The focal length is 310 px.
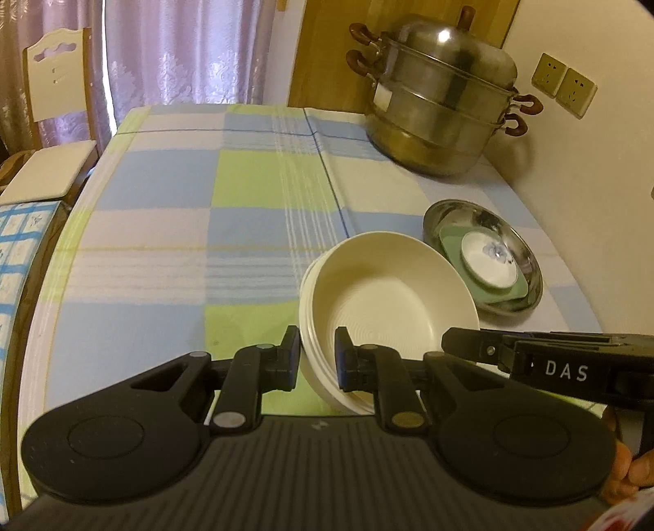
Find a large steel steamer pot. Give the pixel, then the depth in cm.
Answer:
(442, 102), 42.3 cm

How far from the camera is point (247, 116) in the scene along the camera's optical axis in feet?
1.843

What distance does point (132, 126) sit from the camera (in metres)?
0.475

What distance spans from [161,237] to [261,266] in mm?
131

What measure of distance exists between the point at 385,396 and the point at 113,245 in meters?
0.360

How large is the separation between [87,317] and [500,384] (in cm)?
34.3

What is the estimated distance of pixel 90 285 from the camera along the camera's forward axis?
0.268m

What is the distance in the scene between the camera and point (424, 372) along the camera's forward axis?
0.090 meters

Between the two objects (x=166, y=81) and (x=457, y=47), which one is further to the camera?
(x=166, y=81)

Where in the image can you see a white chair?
(60, 93)

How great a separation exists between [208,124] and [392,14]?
0.450m

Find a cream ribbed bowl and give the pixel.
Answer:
[380, 302]

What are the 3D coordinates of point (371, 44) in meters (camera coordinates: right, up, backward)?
(0.094, 0.393, -0.452)

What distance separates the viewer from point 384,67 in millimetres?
449

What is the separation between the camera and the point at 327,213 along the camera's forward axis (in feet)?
1.369

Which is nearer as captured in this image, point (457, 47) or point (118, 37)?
point (457, 47)

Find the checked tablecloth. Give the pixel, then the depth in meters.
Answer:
(184,245), 0.333 meters

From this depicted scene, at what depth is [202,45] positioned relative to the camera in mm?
1101

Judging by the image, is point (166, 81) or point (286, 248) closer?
point (286, 248)

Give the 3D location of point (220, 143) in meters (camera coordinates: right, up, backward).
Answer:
(-0.171, 0.199, -0.481)

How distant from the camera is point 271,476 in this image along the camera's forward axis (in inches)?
1.72
